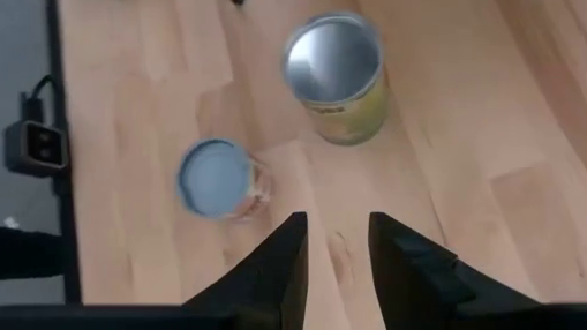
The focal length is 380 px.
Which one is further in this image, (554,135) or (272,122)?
(272,122)

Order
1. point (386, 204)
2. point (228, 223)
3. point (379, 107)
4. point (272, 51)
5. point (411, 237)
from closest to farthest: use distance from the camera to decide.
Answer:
point (411, 237) → point (379, 107) → point (386, 204) → point (228, 223) → point (272, 51)

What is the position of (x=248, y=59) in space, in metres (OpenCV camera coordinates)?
(-0.044, -0.105, 0.371)

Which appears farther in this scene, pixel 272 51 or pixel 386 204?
pixel 272 51

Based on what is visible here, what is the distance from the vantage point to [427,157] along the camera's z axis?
0.30 meters

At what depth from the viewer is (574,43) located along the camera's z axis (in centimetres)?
29.2

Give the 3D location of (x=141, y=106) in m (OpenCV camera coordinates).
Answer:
(-0.157, -0.061, 0.392)

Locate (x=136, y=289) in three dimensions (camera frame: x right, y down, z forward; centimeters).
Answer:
(-14.3, 11.3, 34.6)

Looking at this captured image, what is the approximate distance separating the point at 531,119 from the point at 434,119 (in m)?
0.07

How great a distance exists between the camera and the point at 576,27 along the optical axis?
0.968ft

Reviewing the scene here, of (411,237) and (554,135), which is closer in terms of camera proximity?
(411,237)

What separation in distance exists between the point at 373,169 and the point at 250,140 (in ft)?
0.38

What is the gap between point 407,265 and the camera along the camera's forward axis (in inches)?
2.93

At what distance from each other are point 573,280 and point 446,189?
106mm

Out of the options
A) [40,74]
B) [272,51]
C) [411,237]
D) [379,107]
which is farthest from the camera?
[40,74]

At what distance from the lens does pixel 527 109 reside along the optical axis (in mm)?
291

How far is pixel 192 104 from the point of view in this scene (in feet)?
1.24

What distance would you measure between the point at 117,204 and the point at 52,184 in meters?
0.08

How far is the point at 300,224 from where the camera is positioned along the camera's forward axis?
96 mm

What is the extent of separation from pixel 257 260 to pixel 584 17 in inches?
14.16

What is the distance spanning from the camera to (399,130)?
0.32m

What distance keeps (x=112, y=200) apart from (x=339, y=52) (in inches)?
10.68

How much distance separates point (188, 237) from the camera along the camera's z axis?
344 mm
